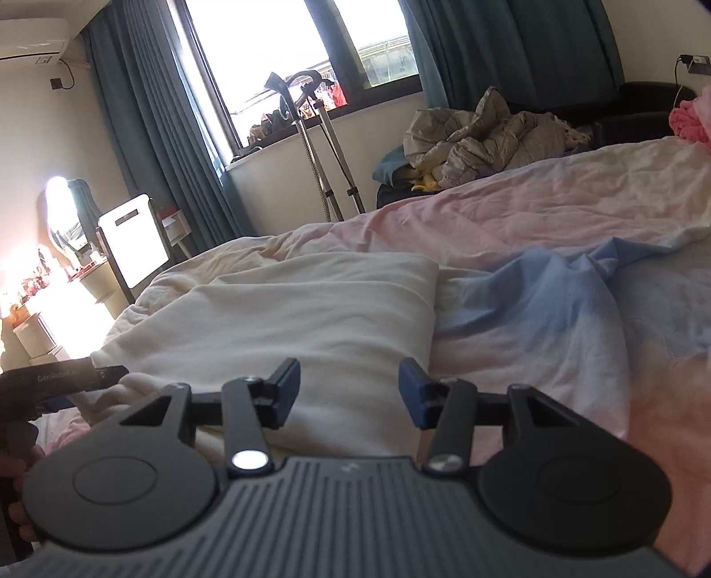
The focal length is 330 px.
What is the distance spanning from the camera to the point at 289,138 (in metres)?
1.64

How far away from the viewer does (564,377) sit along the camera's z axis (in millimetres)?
171

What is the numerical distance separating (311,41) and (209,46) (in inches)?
26.70

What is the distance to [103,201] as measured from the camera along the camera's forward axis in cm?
156.8

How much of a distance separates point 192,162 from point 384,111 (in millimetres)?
1100

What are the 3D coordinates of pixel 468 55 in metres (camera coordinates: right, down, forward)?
(0.583, -1.117, 1.246)

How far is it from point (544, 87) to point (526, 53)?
0.20 m

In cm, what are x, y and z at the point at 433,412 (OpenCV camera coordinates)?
(2.6, 3.8, 9.3)

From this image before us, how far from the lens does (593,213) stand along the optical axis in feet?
1.21

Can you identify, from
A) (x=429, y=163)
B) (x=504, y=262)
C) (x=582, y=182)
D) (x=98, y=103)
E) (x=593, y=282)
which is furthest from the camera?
(x=98, y=103)

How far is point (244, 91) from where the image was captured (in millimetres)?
1719

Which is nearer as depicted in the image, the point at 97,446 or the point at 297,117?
the point at 97,446

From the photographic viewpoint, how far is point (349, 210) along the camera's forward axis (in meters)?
1.63

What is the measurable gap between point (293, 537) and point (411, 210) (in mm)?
526

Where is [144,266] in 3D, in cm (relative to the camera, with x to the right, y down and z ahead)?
(-91.8, -9.2, 129.2)

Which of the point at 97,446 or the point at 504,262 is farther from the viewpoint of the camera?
the point at 504,262

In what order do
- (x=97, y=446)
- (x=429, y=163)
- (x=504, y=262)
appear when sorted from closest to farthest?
1. (x=97, y=446)
2. (x=504, y=262)
3. (x=429, y=163)

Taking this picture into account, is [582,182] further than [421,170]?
No

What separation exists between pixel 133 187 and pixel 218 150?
0.66 metres

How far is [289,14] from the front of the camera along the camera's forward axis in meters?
1.41

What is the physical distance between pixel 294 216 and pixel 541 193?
1.54m

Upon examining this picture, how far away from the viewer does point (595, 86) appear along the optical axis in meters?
1.19

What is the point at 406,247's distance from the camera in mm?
438
